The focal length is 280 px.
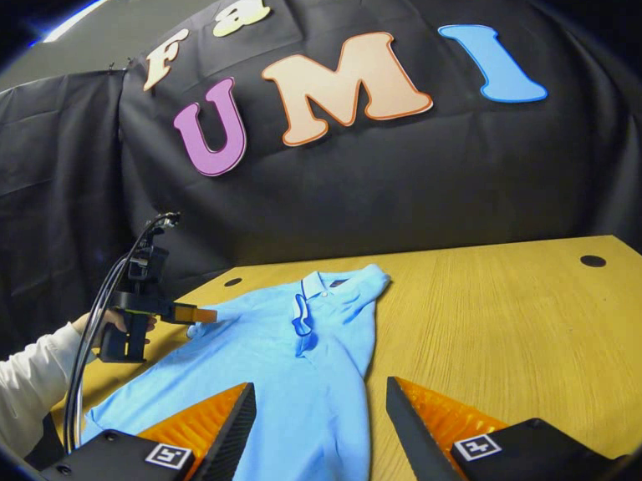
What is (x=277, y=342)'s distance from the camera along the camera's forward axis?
347mm

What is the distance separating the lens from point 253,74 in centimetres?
57.7

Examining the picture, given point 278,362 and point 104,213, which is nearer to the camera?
point 278,362

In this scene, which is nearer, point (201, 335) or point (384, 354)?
point (384, 354)

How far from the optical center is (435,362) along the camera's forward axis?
0.23 metres

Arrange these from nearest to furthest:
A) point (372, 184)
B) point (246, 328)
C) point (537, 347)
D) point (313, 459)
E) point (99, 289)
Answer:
1. point (313, 459)
2. point (537, 347)
3. point (246, 328)
4. point (372, 184)
5. point (99, 289)

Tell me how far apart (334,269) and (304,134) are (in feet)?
1.21

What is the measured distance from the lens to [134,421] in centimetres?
19.4

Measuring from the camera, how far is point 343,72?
508 millimetres

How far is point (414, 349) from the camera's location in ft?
0.85

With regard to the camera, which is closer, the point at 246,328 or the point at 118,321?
the point at 118,321

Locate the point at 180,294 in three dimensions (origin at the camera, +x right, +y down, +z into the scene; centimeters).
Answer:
(-55.7, 22.7, 93.0)

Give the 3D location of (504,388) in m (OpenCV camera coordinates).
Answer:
(0.164, 0.141, 0.157)

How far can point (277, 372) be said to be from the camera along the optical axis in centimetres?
27.1

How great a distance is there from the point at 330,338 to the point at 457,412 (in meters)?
0.25

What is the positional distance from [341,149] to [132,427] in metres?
0.69

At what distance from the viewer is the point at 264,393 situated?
0.775ft

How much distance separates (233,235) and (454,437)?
2.541ft

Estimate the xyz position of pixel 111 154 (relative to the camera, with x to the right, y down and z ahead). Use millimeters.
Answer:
(-846, -436, 786)

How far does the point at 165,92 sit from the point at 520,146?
1055 mm

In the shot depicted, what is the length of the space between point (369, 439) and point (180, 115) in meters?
0.97

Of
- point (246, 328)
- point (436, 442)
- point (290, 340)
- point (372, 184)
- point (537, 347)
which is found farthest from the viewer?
point (372, 184)

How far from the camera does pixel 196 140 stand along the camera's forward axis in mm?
698
